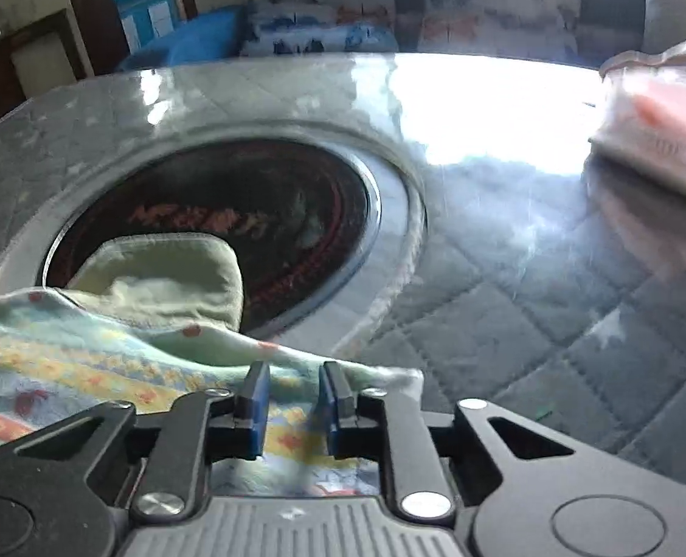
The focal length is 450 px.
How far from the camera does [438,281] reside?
22.1 centimetres

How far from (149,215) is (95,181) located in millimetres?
102

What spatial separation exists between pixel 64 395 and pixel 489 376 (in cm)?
17.6

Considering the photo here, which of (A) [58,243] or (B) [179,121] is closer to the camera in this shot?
(A) [58,243]

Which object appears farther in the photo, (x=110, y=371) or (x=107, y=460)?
(x=110, y=371)

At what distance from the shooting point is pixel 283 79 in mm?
468

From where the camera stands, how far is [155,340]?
0.619ft

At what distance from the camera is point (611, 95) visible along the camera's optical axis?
0.278m

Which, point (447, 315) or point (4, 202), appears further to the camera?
point (4, 202)

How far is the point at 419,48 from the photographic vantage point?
5.053ft

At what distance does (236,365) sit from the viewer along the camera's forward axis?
0.173m

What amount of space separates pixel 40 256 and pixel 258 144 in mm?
195

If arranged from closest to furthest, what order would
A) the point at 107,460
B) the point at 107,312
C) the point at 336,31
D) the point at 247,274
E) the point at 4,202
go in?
the point at 107,460 → the point at 107,312 → the point at 247,274 → the point at 4,202 → the point at 336,31

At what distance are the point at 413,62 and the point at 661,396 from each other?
0.436 meters

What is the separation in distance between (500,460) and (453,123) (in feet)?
1.075

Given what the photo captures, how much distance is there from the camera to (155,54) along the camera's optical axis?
1278 mm

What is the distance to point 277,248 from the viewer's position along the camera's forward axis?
0.257m

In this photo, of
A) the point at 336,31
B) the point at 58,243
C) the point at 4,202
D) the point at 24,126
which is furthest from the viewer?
the point at 336,31

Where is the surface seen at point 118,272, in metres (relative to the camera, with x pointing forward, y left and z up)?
(0.236, 0.128, 0.003)

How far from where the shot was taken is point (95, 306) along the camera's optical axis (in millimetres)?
210

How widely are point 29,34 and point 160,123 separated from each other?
8.534ft

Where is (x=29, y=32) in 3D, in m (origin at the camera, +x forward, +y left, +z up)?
(1.925, 1.844, 1.487)

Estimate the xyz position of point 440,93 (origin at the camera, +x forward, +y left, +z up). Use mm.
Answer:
(395, -95, 172)
